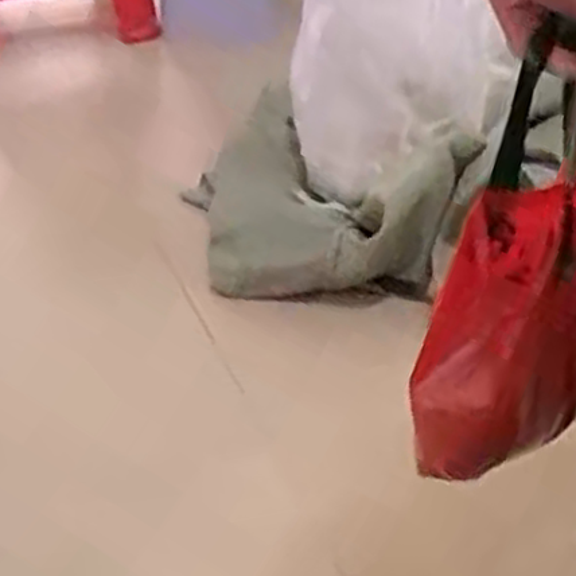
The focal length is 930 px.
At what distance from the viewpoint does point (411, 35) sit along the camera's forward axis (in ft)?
3.942

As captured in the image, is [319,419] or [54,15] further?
[54,15]

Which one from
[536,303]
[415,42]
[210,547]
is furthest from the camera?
[415,42]

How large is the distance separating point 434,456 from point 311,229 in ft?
1.953

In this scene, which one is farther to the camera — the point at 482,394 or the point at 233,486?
the point at 233,486

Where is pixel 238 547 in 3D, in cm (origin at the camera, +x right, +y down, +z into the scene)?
(-5.7, 30.2, 106.8)

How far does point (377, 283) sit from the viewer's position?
43.84 inches

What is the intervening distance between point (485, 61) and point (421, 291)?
30.1 centimetres

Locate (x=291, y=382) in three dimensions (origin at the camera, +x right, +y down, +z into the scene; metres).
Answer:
(0.004, 0.112, 1.088)

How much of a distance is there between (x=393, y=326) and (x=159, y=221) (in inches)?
41.29

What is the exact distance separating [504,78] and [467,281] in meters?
0.597

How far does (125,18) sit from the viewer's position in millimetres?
1834

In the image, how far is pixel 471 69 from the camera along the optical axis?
1.171 metres

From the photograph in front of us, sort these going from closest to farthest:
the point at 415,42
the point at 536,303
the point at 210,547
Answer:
the point at 536,303, the point at 210,547, the point at 415,42

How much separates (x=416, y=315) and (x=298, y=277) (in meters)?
0.155

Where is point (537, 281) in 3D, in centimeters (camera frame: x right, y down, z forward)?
(16.7, -0.4, 61.7)

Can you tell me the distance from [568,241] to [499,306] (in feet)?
0.232

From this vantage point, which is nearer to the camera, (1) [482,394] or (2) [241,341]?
(1) [482,394]

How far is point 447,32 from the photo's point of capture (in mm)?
1188

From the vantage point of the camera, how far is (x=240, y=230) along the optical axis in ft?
3.968

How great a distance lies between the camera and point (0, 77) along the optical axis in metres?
1.733

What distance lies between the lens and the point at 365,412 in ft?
3.663

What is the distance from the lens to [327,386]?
1.105 m
